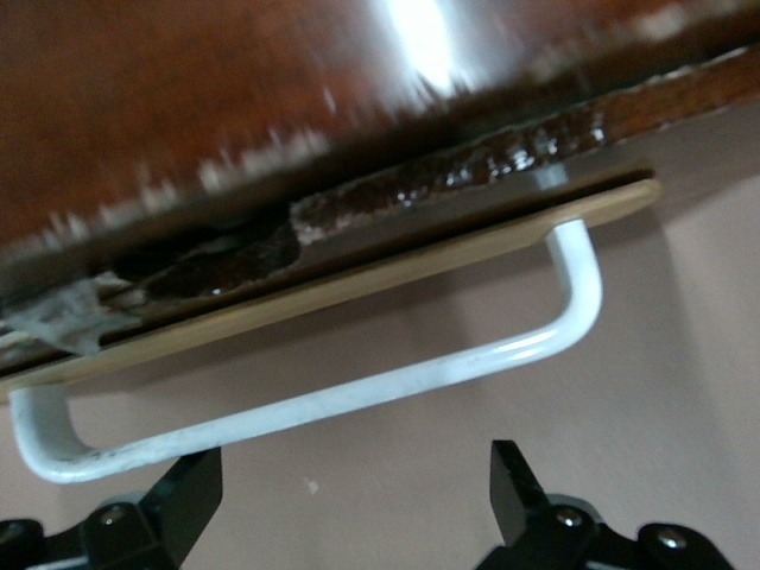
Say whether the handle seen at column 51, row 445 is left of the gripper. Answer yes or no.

Yes

